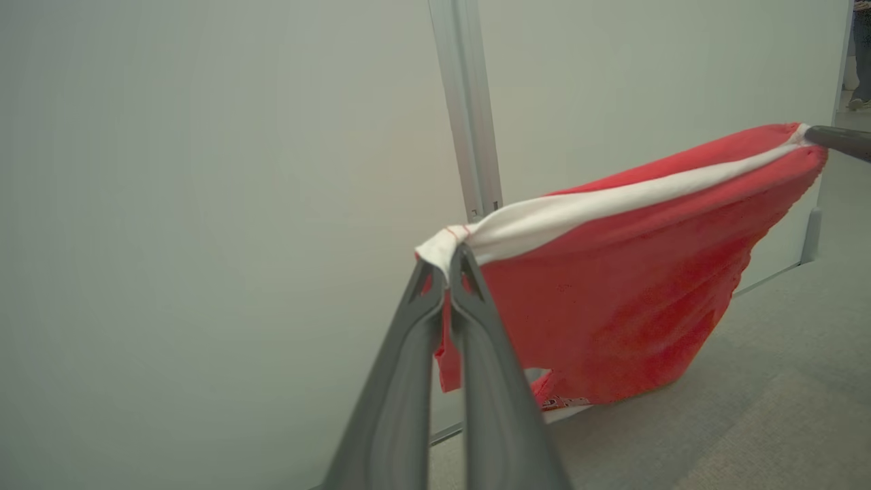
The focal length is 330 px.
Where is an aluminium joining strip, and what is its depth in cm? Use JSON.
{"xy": [470, 136], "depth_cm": 49.6}
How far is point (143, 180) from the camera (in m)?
0.401
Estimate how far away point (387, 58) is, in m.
0.445
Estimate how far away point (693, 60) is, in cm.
57.1
